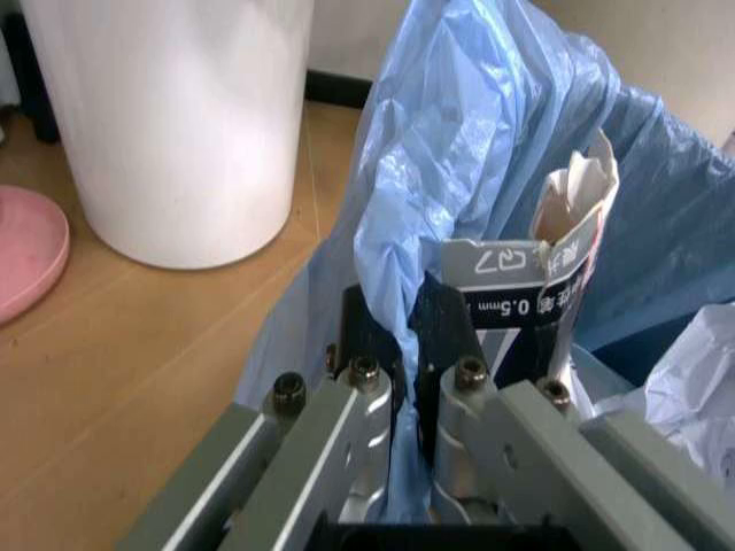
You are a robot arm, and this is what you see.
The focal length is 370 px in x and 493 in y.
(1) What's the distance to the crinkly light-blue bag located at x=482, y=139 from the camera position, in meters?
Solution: 0.12 m.
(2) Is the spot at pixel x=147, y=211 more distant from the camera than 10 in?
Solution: yep
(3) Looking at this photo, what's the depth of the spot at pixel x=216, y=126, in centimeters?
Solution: 45 cm or so.
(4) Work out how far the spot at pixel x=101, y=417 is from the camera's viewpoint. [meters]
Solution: I'd estimate 0.40 m.
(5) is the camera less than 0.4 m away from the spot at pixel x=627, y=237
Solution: yep
